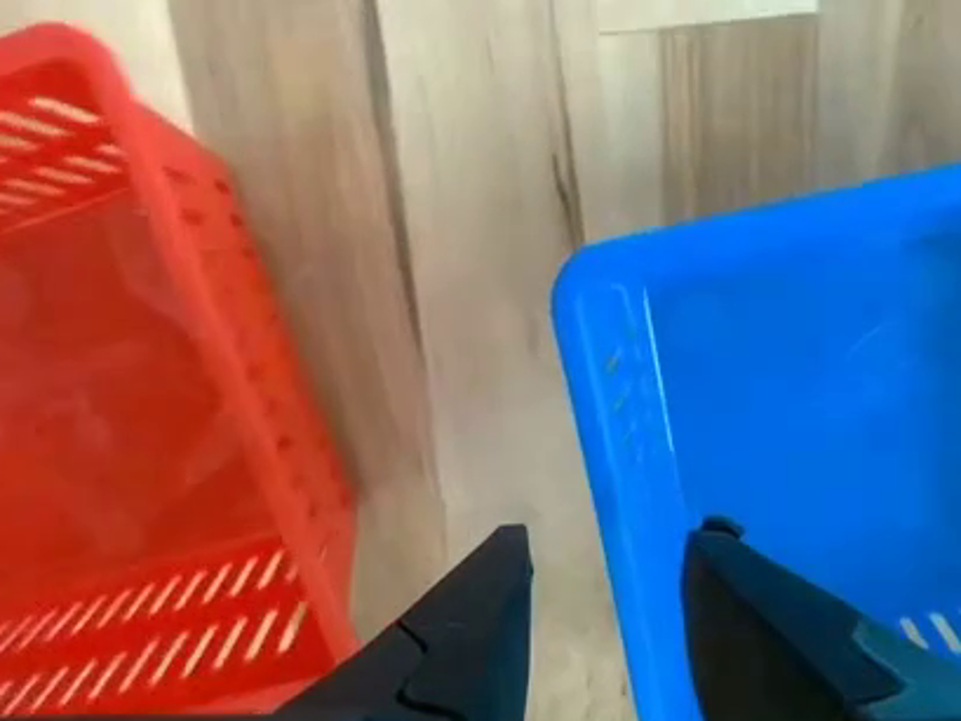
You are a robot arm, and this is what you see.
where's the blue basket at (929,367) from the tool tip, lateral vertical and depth right by 7.7 centimetres, then up by 0.8 centimetres, then forward by 6.8 centimetres
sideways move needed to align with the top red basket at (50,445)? left by 12.9 centimetres
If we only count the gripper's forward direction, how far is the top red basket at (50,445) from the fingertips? about 7.4 centimetres
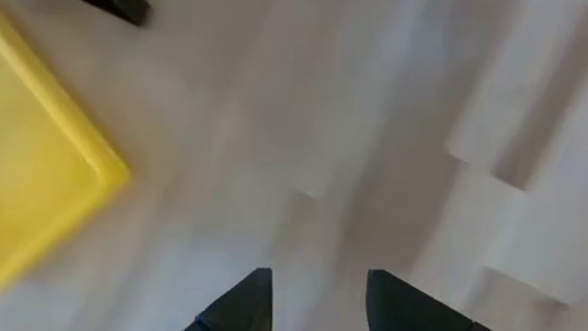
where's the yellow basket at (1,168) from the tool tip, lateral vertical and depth left by 16.0 centimetres, then up by 0.7 centimetres, then forward by 11.2 centimetres
